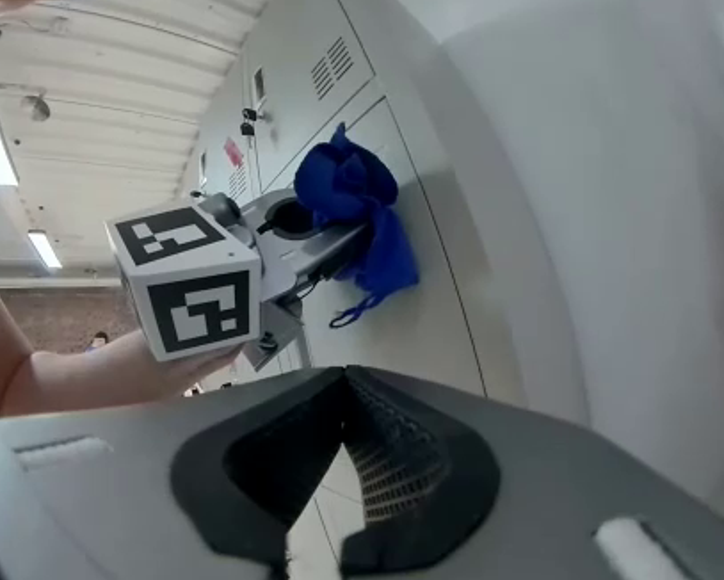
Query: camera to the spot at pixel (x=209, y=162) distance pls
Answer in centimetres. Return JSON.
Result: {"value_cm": 56.7}
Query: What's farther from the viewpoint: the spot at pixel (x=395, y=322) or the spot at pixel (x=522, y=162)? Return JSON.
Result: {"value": "spot at pixel (x=522, y=162)"}
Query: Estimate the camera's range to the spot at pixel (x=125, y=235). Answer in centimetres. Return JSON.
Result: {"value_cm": 11.5}
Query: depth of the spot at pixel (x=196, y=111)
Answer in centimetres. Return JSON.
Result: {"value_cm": 153.6}
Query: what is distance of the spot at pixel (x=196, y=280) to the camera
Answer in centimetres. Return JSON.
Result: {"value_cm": 11.7}
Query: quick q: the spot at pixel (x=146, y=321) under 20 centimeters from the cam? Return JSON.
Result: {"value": true}
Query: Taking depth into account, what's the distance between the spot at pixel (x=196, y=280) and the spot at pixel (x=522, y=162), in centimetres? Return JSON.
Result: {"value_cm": 59.7}
